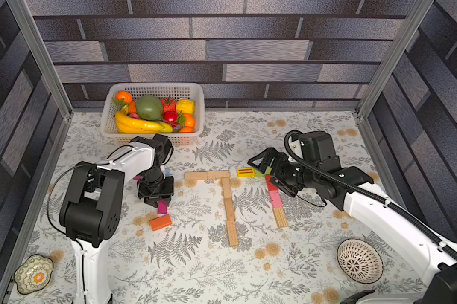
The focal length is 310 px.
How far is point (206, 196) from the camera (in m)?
0.997
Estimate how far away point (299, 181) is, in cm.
70.0
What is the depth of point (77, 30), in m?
1.009
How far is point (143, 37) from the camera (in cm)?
103.3
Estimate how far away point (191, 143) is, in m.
1.123
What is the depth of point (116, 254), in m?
0.875
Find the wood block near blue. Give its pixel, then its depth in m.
(226, 183), 1.017 m
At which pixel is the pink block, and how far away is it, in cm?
(276, 201), 97.4 cm
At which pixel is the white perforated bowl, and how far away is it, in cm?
(358, 259), 84.9 cm
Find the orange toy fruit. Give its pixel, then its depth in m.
(125, 96), 1.151 m
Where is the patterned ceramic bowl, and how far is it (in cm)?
(36, 272), 83.9 cm
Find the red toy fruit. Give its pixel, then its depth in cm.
(171, 105), 116.6 cm
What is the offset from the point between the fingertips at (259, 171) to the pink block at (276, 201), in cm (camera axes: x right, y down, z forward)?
7.9, 11.1, 14.0
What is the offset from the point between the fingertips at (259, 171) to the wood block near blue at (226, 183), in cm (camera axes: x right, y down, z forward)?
-7.4, 5.9, 18.4
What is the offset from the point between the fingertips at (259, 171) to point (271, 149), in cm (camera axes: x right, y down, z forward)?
1.1, -6.2, -8.8
